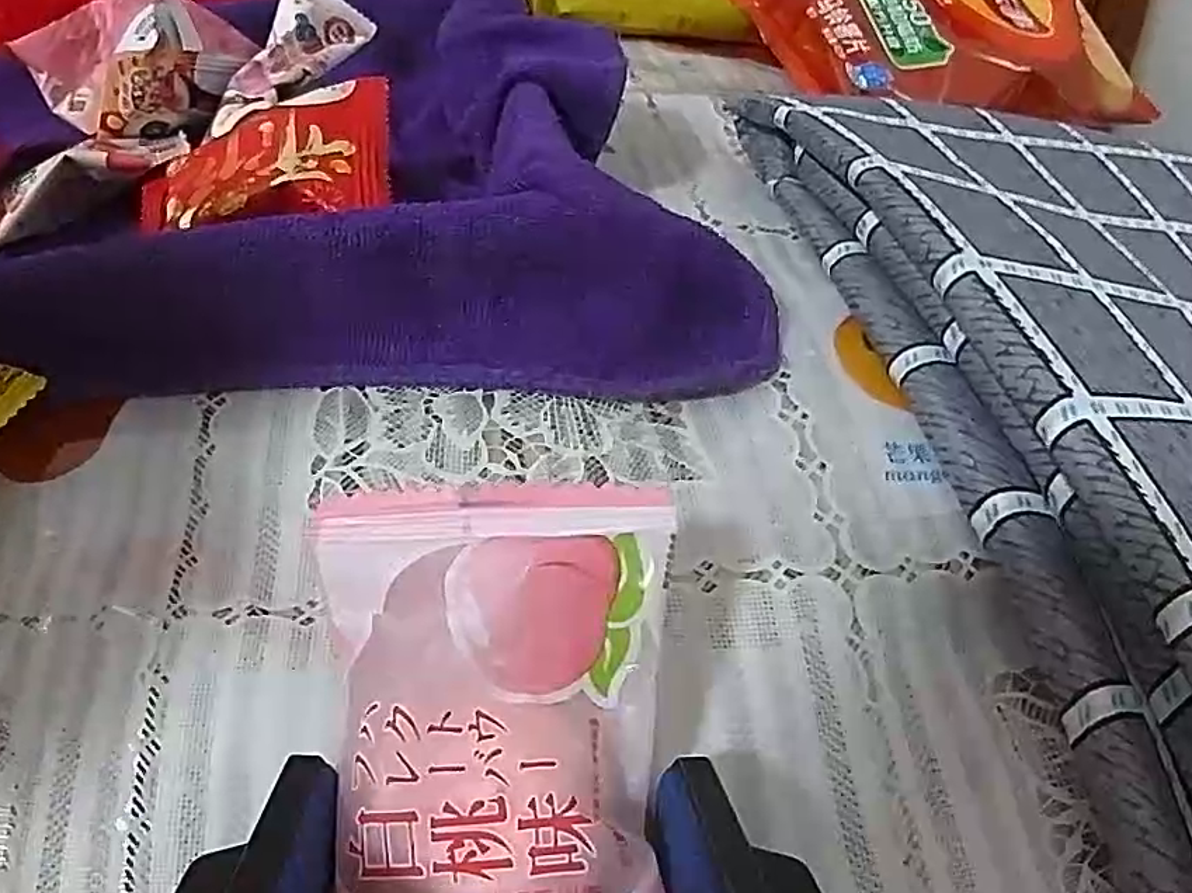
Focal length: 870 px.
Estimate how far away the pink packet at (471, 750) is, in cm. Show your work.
True size: about 4.1 cm
Edges: (344, 749), (650, 753)
Size in the image = sqrt((650 - 344)^2 + (753 - 749)^2) = 306 px
Depth = focal length * true size / size in the image = 870 * 4.1 / 306 = 11.7 cm
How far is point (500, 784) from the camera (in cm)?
10.8
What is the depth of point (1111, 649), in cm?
11.6
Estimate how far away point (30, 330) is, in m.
0.164
